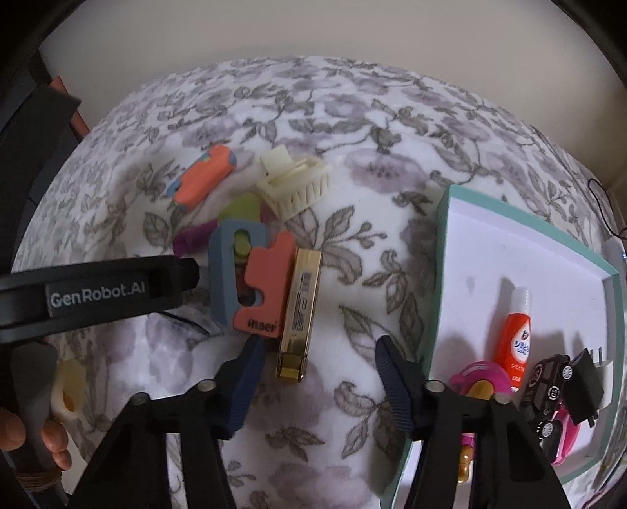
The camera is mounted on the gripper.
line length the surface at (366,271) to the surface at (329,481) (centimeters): 14.8
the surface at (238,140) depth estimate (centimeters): 22.3
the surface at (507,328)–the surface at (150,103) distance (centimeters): 66.8
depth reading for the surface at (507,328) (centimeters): 12.6
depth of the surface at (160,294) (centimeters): 8.8
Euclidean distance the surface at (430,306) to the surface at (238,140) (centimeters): 24.6
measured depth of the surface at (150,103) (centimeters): 32.0
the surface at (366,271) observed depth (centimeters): 16.4
